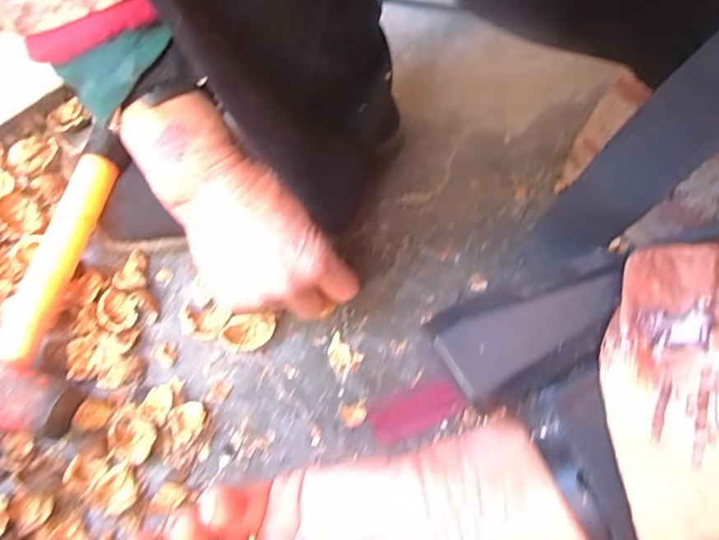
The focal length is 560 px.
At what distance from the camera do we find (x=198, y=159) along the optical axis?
283mm

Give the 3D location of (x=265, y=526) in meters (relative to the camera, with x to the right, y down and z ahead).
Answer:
(-0.036, 0.096, 0.207)

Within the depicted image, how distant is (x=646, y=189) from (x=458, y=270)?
0.160 m

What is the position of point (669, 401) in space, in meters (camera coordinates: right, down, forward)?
(0.078, 0.034, 0.156)

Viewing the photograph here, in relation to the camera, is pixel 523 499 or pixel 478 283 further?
pixel 478 283

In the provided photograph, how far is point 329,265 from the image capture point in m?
0.317

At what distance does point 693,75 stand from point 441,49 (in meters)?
0.304

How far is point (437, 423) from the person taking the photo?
349 mm

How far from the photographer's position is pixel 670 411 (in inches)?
6.11

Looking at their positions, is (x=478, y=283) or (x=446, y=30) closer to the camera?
(x=478, y=283)

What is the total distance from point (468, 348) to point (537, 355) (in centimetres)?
2.1

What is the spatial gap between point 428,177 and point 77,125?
0.888 ft

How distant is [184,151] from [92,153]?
0.371ft

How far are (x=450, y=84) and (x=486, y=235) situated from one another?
138mm

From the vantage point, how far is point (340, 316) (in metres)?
0.372

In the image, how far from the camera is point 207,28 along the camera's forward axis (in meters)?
0.204

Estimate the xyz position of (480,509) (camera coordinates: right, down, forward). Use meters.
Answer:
(0.037, 0.074, 0.181)

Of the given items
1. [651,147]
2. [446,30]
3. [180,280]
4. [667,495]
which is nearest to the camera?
[667,495]

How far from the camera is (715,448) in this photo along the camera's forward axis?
15.0 centimetres

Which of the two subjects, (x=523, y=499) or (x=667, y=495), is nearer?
(x=667, y=495)

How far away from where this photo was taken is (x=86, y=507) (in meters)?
0.303

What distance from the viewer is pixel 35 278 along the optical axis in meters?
0.321

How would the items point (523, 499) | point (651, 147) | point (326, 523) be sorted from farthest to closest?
point (651, 147), point (326, 523), point (523, 499)
